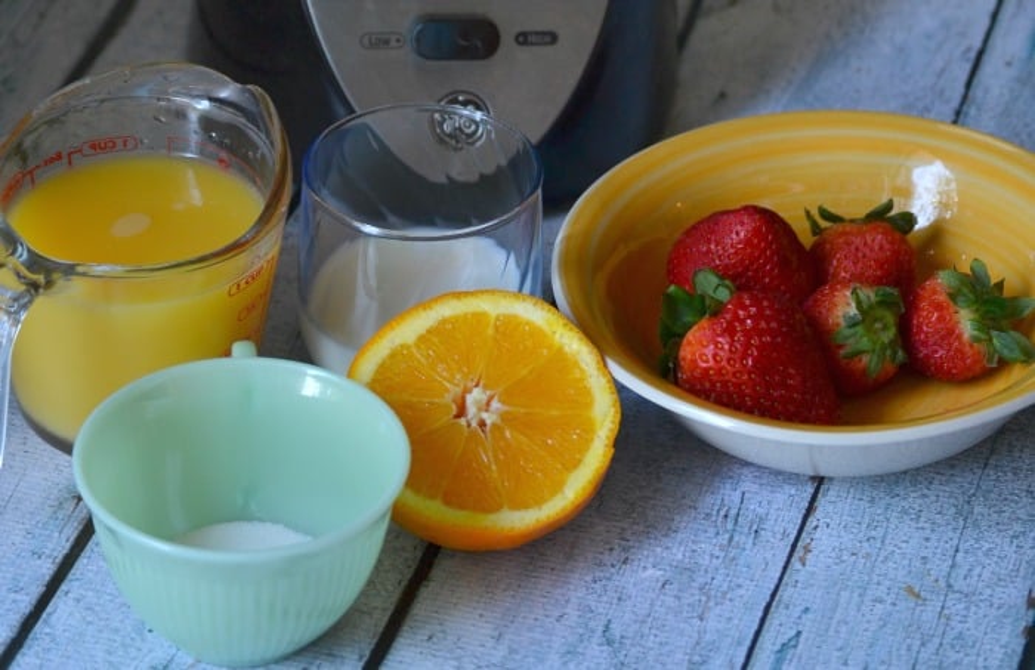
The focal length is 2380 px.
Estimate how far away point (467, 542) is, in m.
0.672
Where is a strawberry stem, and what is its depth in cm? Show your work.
Location: (867, 218)
Opposite edges: (806, 219), (915, 218)
Size in pixels = √((915 − 806)² + (219 − 218)²) = 109 px
Real size ≈ 3.5 cm
Distance from the camera = focal length × real size ÷ size in pixels = 2380 × 3.5 ÷ 109 = 76.4 cm
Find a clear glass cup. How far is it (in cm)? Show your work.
Location: (411, 219)
Opposite edges: (302, 293), (530, 142)
Size in pixels = √((530 − 302)² + (293 − 142)²) = 273 px
Real size ≈ 8.6 cm
Distance from the camera = focal length × real size ÷ size in pixels = 2380 × 8.6 ÷ 273 = 75.0 cm
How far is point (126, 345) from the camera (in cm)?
68.4
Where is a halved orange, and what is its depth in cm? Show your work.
Location: (494, 417)
Opposite edges: (444, 296), (538, 536)
Size in pixels = √((538 − 444)² + (536 − 296)²) = 258 px
Real size ≈ 7.4 cm
Distance from the camera = focal length × real size ÷ size in pixels = 2380 × 7.4 ÷ 258 = 68.3 cm
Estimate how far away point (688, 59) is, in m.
0.920
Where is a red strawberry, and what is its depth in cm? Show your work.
Location: (747, 351)
Opposite edges: (663, 300), (837, 407)
Size in pixels = √((837 − 663)² + (407 − 300)²) = 204 px
Real size ≈ 5.9 cm
Distance from the camera = focal length × real size ÷ size in pixels = 2380 × 5.9 ÷ 204 = 68.8 cm
